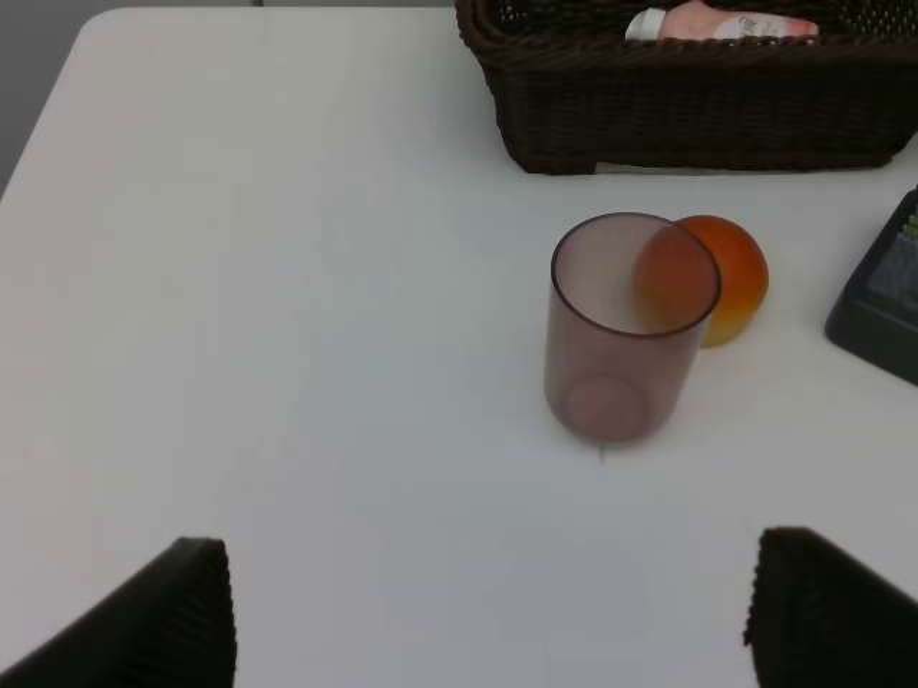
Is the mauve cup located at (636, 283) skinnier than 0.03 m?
nope

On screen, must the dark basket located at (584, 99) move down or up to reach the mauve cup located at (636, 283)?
down

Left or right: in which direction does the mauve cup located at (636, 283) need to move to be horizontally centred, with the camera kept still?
left

